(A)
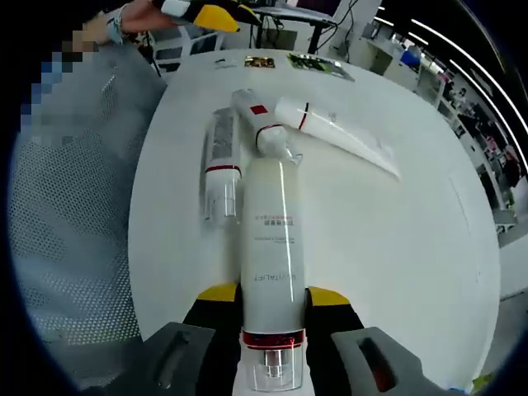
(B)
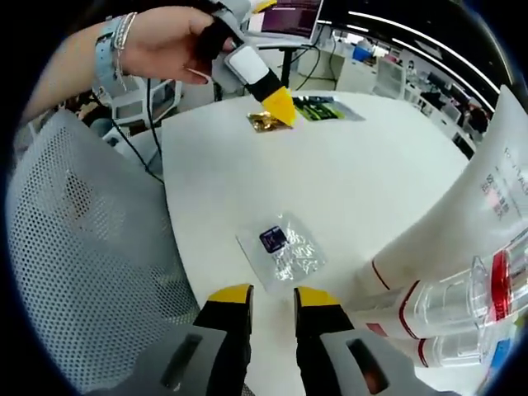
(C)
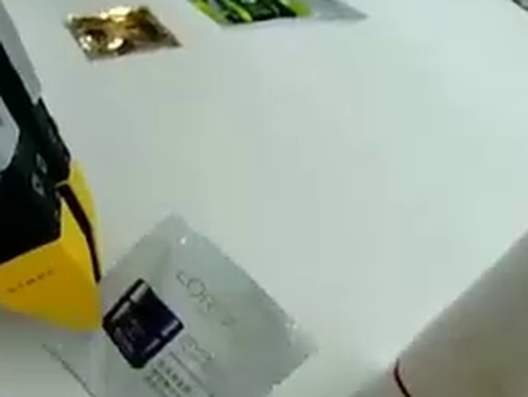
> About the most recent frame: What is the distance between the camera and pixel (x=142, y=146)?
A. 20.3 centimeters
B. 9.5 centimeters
A
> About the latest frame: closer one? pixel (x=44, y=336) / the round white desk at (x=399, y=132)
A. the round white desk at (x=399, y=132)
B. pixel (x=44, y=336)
B
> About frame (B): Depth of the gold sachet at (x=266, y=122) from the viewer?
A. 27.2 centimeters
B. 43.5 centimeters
A
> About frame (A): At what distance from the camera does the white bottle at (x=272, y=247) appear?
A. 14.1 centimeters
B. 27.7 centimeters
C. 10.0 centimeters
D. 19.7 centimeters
C
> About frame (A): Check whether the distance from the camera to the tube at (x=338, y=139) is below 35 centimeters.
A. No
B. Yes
B
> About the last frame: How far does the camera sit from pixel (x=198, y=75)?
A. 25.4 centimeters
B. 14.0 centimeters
A
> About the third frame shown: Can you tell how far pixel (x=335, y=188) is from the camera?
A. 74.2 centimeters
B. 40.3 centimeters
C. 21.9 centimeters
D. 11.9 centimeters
C
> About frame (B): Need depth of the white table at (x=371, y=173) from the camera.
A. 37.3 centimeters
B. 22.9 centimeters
B
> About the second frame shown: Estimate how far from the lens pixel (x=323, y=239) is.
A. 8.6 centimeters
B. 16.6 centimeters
B
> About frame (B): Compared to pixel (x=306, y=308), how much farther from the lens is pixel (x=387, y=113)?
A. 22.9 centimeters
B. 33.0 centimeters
B
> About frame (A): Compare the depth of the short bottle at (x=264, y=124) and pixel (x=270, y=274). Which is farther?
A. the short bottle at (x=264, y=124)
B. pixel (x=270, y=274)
A
